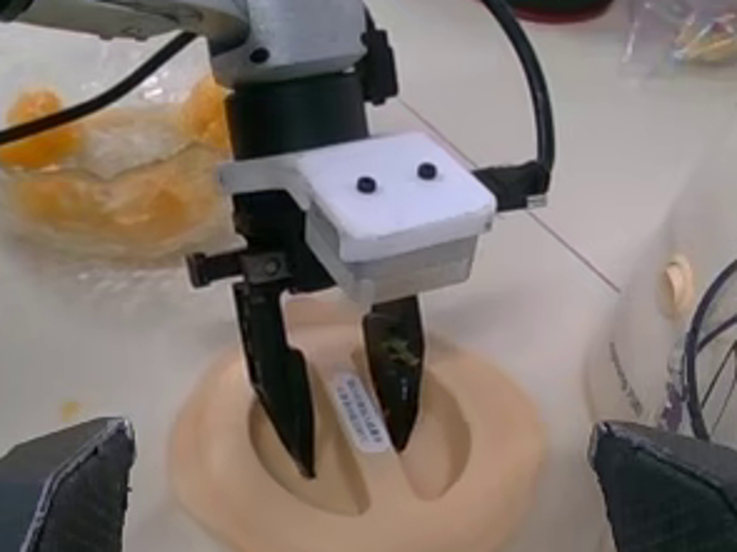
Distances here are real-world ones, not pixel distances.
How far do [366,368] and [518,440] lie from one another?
63 mm

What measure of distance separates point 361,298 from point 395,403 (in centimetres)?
9.7

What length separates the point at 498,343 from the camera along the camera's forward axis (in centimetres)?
44.0

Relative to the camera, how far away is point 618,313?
0.417 metres

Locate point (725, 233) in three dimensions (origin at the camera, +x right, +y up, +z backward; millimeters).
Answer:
(118, 13, -339)

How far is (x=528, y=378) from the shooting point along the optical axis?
0.426 m

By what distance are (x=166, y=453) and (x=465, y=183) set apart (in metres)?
0.168

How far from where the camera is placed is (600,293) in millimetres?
473

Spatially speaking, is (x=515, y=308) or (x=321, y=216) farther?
(x=515, y=308)

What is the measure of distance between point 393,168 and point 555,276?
8.45 inches

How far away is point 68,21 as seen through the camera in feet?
0.949

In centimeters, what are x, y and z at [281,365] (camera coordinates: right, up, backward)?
(-3.0, -3.1, -34.1)

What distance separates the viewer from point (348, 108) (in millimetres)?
320

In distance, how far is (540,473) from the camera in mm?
386

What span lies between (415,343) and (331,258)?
0.096 m

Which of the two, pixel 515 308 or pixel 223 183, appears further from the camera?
pixel 515 308

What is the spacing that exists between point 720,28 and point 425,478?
1.374 ft

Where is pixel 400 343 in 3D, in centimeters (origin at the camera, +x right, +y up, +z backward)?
(1.2, -2.5, -35.9)

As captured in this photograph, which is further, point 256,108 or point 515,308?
point 515,308

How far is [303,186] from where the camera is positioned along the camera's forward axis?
282 mm

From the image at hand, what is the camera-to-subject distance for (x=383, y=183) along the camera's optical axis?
0.277 metres
